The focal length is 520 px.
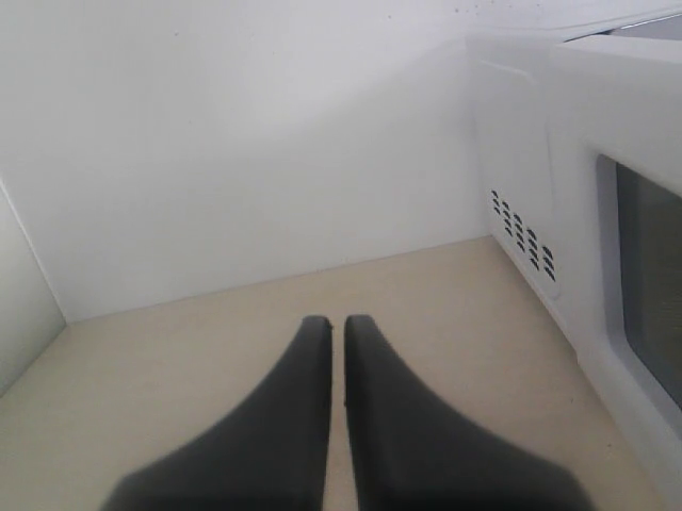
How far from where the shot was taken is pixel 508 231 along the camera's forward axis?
1.880 feet

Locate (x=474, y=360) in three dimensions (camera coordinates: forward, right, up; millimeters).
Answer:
(457, 117, -111)

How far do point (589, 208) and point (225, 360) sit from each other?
37.3 cm

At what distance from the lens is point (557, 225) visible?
0.397 m

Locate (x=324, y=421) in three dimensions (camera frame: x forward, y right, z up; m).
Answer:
(0.072, -0.002, -0.026)

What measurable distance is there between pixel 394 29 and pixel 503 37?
0.507 feet

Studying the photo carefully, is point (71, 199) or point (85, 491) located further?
point (71, 199)

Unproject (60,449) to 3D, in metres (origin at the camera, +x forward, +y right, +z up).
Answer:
(0.459, -0.242, -0.189)

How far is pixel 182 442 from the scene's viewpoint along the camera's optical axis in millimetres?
436

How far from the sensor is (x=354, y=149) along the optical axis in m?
0.611

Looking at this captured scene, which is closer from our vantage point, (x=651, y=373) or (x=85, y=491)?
(x=651, y=373)

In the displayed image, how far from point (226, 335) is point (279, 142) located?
227 millimetres

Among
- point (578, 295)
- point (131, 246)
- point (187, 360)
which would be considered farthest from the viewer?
point (131, 246)

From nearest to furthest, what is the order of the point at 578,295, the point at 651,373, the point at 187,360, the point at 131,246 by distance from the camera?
the point at 651,373, the point at 578,295, the point at 187,360, the point at 131,246

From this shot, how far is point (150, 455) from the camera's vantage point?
0.430 m

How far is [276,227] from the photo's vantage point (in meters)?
0.647

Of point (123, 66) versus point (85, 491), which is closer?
point (85, 491)

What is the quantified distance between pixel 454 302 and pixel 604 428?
205 millimetres

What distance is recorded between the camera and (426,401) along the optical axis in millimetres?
79

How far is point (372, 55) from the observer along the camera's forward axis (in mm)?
569

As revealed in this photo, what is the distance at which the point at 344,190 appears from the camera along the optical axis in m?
0.632

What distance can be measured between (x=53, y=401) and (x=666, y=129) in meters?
0.567

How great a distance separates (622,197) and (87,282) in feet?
1.996
